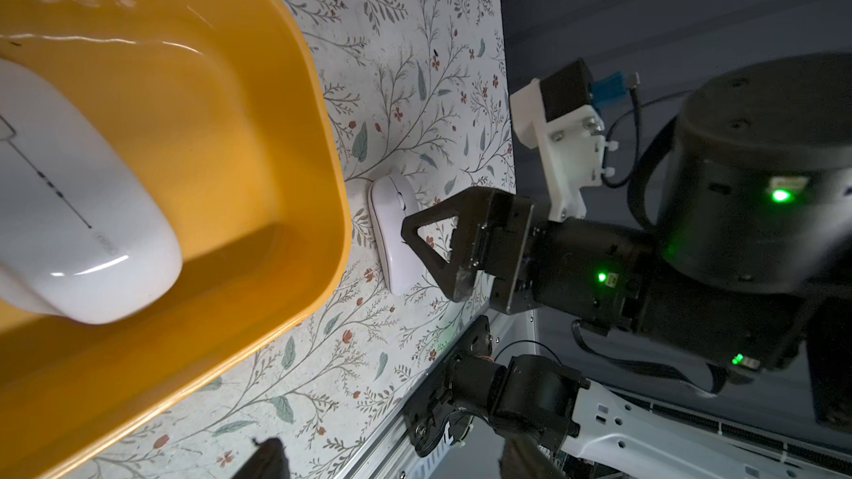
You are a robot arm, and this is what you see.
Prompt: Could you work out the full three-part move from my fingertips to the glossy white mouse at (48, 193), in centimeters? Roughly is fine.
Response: 13 cm left / 6 cm up / 6 cm forward

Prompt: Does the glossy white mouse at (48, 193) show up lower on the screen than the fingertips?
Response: no

